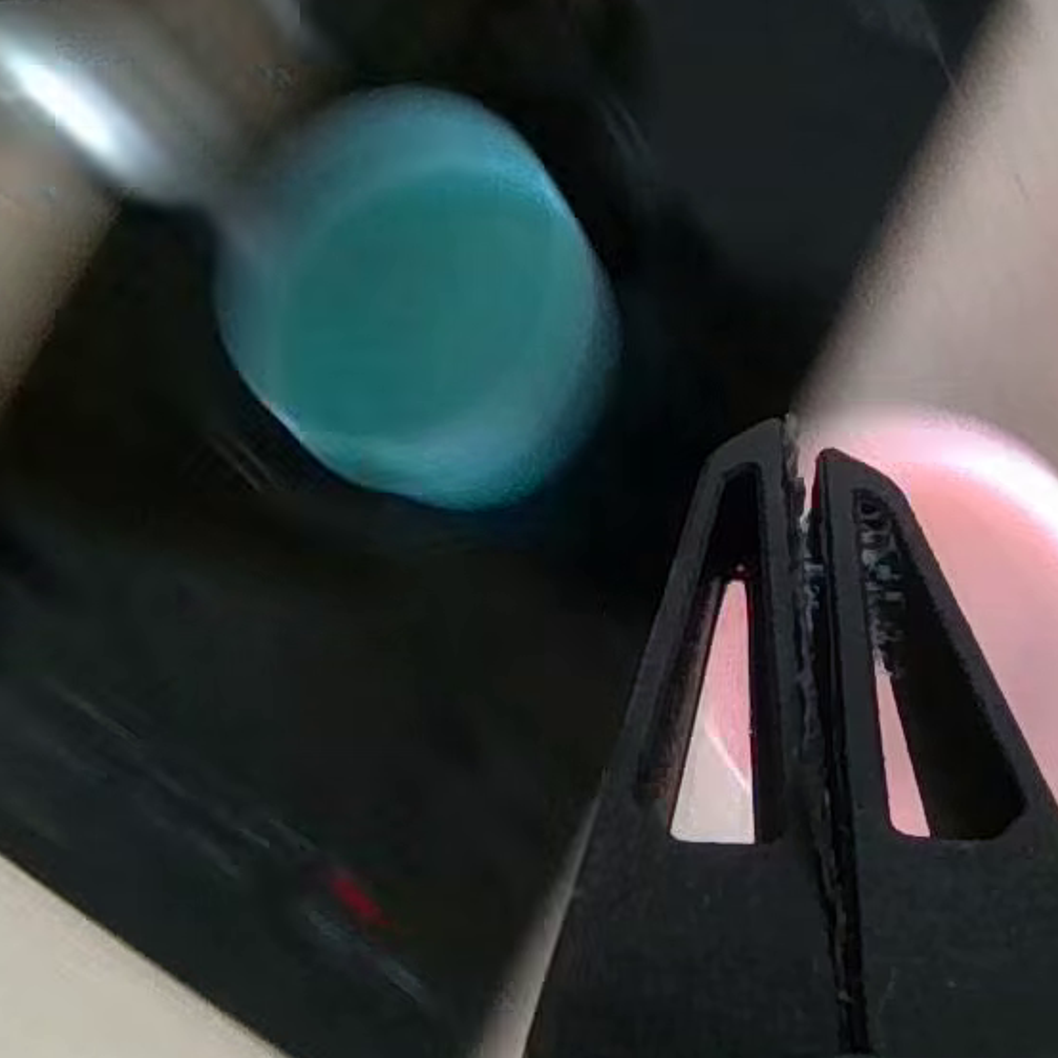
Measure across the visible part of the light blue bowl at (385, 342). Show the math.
Actual size ≈ 10.3 cm
Edge pixels: (295, 434), (548, 180)
Size in the image = √((548 - 295)² + (434 - 180)²) = 359 px
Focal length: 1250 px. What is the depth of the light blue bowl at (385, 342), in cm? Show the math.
Depth = focal length · actual size / size in the image = 1250 · 10.3 / 359 = 35.9 cm
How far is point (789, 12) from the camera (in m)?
0.420
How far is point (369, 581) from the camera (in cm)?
41.8
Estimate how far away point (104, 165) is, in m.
0.444
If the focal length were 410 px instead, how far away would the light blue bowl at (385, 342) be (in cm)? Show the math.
Depth = focal length · actual size / size in the image = 410 · 10.3 / 359 = 11.8 cm
